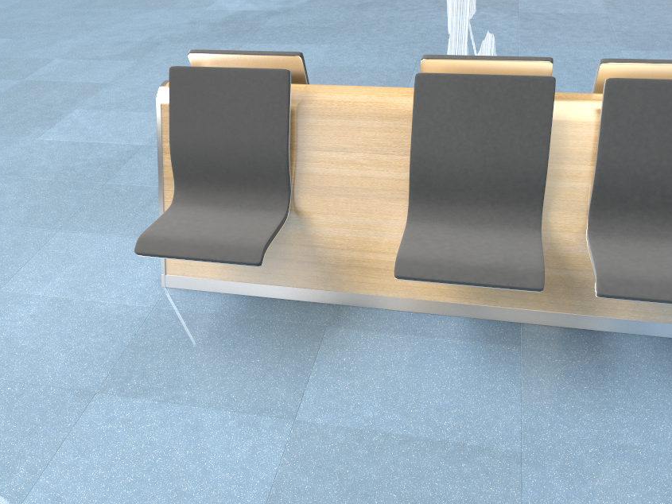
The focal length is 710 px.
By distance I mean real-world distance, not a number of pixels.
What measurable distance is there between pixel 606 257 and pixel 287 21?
466 centimetres

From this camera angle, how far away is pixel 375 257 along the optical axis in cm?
281

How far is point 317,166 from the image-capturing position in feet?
9.09

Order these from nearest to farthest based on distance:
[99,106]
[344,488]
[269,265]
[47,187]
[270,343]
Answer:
[344,488] → [270,343] → [269,265] → [47,187] → [99,106]

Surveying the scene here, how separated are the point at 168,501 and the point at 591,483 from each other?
1.27m

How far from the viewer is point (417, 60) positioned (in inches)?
209

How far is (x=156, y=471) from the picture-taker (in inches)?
87.9

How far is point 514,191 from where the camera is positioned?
2583 mm

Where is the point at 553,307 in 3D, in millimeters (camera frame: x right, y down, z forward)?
(831, 210, 2710)

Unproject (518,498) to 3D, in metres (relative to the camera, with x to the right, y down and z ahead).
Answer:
(0.54, 0.72, 2.10)

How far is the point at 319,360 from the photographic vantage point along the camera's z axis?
8.60ft

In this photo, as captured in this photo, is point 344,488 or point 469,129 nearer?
point 344,488

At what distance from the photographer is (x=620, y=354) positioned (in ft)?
8.46

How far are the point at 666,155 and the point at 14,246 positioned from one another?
9.36ft

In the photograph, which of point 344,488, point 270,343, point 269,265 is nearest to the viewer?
point 344,488

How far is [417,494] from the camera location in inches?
83.7

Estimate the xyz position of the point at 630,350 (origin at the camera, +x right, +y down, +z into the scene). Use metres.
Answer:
(1.07, 0.36, 2.59)

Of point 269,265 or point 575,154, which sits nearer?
point 575,154

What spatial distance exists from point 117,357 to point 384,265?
1091mm

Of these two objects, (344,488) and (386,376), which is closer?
(344,488)

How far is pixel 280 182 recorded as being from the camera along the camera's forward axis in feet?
9.10

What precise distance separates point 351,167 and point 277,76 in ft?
1.46

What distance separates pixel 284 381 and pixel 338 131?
0.97 metres
